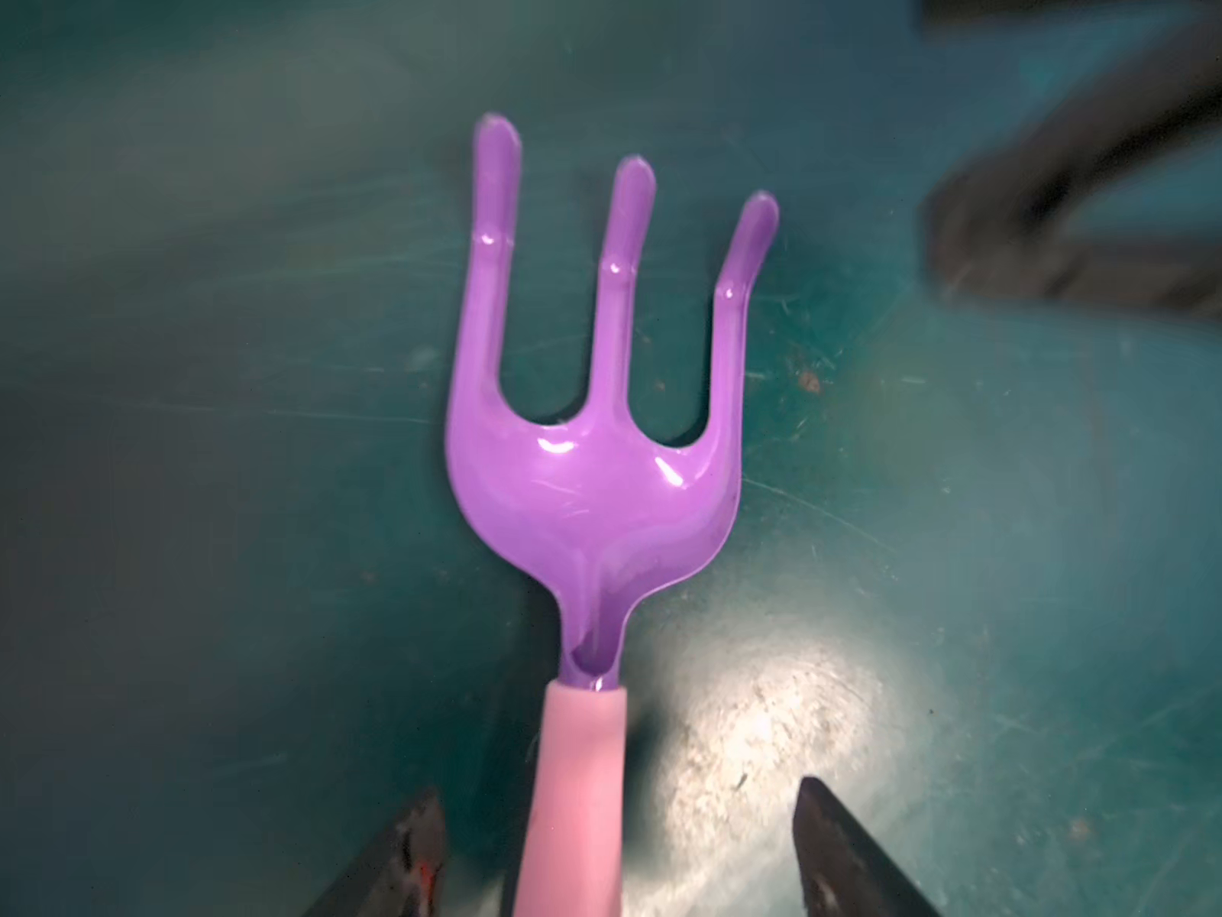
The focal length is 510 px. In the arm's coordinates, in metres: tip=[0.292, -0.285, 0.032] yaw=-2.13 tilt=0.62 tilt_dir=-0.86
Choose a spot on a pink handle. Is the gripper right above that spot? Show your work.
Pink handle: pixel (577, 793)
Going straight down, the gripper lands at: (609, 753)
Offset right in the image ≈ -0.007 m
Offset up in the image ≈ -0.006 m
Image right, in the arm's axes = (cos(yaw), sin(yaw)) = (cos(-2.13), sin(-2.13)) = (-0.531, -0.848)
Image up, in the arm's axes = (-sin(yaw), cos(yaw)) = (0.848, -0.531)
Move = offset right × image right + offset up × image up = -0.007 × (-0.531, -0.848) + (-0.006) × (0.848, -0.531) = (-0.001, 0.009) m
Goal = tip + move = (0.292, -0.285) + (-0.001, 0.009) = (0.291, -0.276) m
Length of the move = √((-0.001)² + 0.009²) = 0.009 m
Lined up (within 0.02 m)? 0.009 < 0.02, so yes
